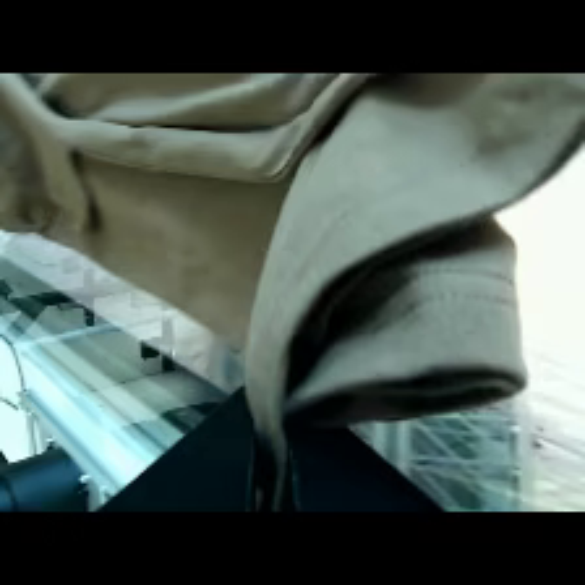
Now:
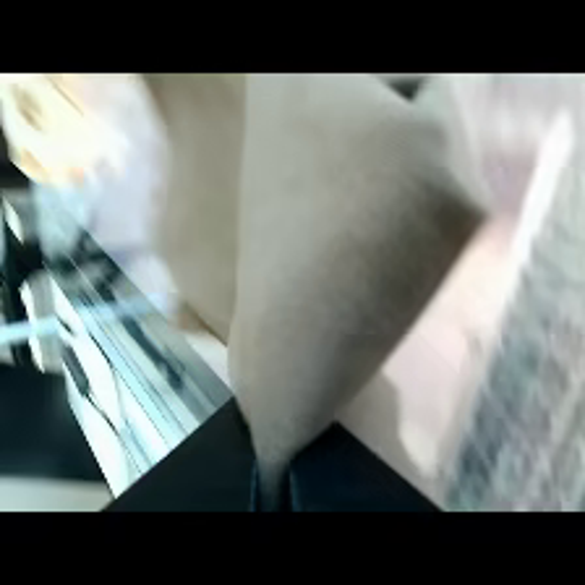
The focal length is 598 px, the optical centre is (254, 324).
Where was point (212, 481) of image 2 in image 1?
on the gripper
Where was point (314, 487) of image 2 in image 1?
on the gripper
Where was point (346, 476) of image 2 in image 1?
on the gripper
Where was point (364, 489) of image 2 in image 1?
on the gripper
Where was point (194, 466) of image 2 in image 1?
on the gripper
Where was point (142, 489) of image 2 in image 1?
on the gripper
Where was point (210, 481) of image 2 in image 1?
on the gripper
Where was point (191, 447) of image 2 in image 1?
on the gripper
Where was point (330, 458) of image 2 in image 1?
on the gripper
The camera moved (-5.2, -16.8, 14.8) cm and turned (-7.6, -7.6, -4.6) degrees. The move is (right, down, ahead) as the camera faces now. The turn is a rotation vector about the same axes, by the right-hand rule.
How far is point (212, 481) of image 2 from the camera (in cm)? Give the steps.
Match in image 1: it moves with the camera, so can't triangulate
Depth by eye: about 10.8 cm
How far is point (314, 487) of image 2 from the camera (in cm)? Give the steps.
Match in image 1: it moves with the camera, so can't triangulate
Depth by eye: about 10.9 cm
